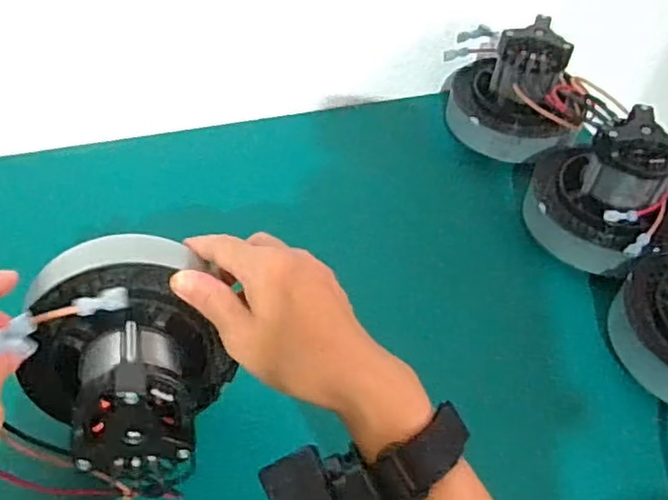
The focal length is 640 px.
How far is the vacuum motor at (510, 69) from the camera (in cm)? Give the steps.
Opposite edges: (510, 29), (511, 165)
Physical size ≈ 13.0 cm
Apparent size = sqrt((511 - 510)^2 + (165 - 29)^2) = 136 px
Depth = focal length * physical size / apparent size = 640 * 13.0 / 136 = 61.2 cm
